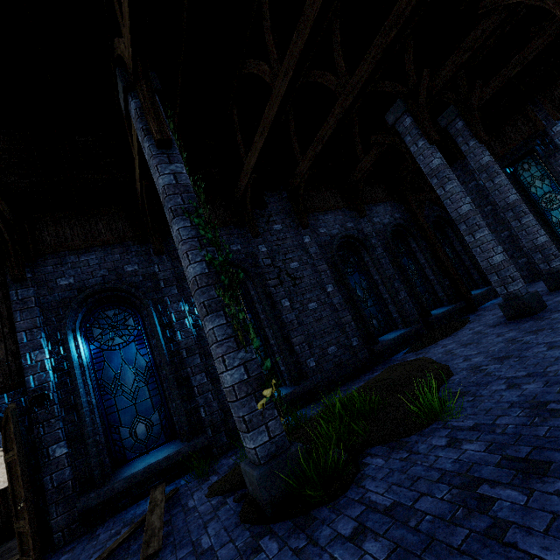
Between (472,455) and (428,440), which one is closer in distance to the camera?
(472,455)

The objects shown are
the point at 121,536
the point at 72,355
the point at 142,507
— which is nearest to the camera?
the point at 121,536

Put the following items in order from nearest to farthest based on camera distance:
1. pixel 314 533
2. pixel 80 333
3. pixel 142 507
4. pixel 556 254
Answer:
pixel 314 533, pixel 142 507, pixel 80 333, pixel 556 254

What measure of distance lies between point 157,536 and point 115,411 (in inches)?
137

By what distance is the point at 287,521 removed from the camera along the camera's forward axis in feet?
9.78

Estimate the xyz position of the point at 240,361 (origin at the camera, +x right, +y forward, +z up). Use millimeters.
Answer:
(-534, 3756, -1097)

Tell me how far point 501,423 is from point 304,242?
7.63 meters

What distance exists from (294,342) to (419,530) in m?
6.18

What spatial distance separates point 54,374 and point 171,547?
4469 millimetres

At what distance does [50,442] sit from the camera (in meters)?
5.50

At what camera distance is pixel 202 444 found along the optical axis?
619 centimetres

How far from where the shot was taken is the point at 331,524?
8.71 ft

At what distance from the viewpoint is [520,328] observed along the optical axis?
646 cm

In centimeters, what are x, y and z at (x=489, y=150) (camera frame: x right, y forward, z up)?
(1014, 1355, 629)

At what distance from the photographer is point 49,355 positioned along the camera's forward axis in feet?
19.9

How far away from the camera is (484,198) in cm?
1423

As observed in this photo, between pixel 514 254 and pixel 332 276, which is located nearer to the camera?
pixel 332 276

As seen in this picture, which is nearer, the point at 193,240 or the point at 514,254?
the point at 193,240

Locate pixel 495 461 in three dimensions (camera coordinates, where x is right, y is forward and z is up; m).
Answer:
(1.97, 2.56, -1.66)

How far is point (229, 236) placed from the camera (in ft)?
29.3

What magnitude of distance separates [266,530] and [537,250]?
1117 centimetres

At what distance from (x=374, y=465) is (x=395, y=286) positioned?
27.6 ft

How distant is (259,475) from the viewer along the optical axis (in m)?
3.26
